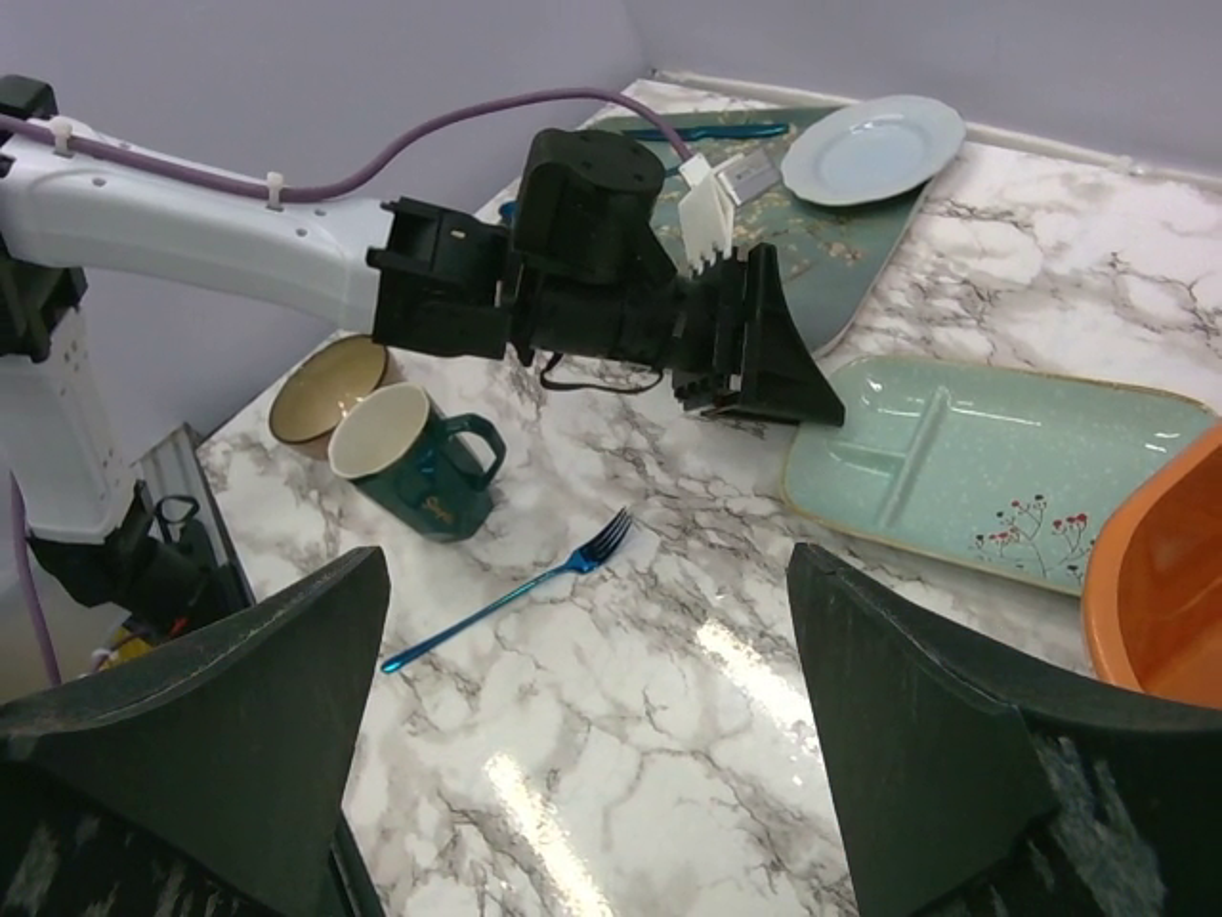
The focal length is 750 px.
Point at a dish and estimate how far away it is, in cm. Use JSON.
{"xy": [990, 469], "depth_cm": 44.6}
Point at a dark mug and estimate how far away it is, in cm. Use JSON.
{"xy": [405, 457], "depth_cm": 50.1}
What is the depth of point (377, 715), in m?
0.521
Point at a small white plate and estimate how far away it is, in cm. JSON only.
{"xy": [875, 148], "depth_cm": 64.8}
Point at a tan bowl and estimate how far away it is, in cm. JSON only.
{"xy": [350, 367], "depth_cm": 71.0}
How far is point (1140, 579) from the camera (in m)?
0.250
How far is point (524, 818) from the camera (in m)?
0.435
